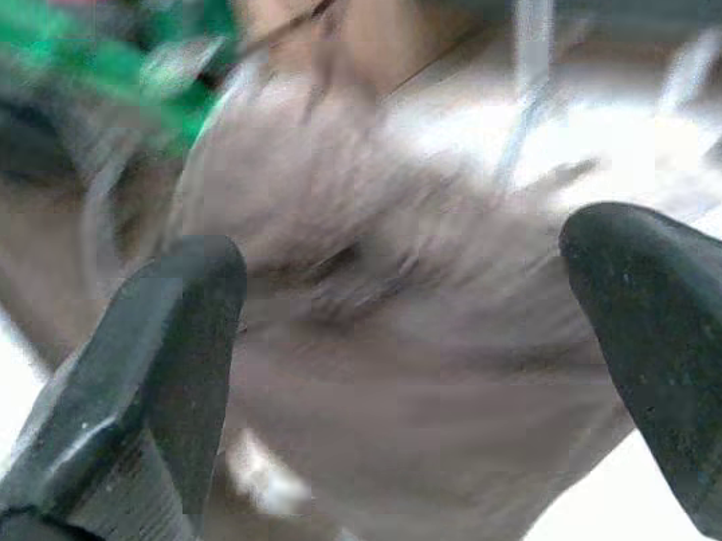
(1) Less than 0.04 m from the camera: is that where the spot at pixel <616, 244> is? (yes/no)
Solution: no
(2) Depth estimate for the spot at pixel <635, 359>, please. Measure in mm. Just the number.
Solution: 83
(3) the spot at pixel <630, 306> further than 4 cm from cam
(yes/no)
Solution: yes
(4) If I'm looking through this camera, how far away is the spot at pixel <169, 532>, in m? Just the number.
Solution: 0.069
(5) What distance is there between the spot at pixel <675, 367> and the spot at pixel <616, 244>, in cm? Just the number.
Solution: 2.2
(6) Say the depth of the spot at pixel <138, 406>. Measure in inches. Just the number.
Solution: 2.4
